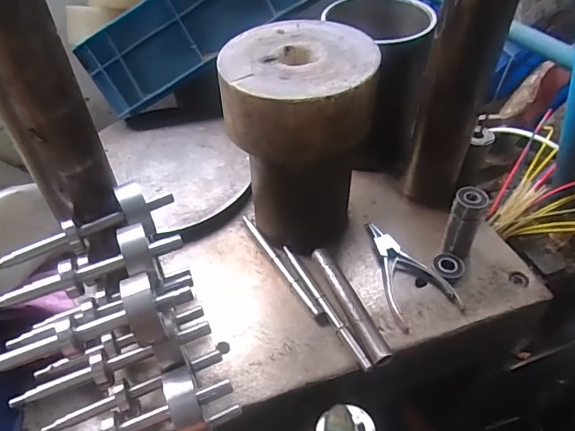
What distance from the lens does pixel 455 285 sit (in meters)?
0.510

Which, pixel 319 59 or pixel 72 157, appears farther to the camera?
pixel 319 59

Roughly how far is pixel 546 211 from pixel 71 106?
0.604 meters

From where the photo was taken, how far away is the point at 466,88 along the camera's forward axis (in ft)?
1.596

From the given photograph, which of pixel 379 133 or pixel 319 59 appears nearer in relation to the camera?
pixel 319 59

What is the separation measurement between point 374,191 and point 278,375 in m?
0.275

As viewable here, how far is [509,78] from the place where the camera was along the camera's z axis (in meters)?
0.777

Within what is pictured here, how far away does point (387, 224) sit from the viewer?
573mm

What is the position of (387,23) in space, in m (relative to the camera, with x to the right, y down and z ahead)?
(0.126, -0.243, 0.590)

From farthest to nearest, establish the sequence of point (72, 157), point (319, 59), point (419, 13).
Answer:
1. point (419, 13)
2. point (319, 59)
3. point (72, 157)

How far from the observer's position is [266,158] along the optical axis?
433mm

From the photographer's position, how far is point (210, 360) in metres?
0.417

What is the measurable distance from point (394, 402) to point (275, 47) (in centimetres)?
60.0

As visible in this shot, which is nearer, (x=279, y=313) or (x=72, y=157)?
(x=72, y=157)

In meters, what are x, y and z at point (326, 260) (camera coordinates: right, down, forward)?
(0.043, 0.050, 0.509)

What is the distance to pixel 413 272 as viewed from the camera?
20.44 inches

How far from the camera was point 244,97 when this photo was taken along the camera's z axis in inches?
15.26

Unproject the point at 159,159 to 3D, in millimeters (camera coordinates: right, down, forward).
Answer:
(-179, -79, 628)

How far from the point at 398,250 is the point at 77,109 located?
1.187 ft

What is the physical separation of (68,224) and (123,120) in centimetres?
35.4

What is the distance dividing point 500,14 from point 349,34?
0.444ft

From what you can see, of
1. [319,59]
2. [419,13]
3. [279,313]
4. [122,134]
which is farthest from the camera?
[122,134]

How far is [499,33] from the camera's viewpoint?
44.9 centimetres
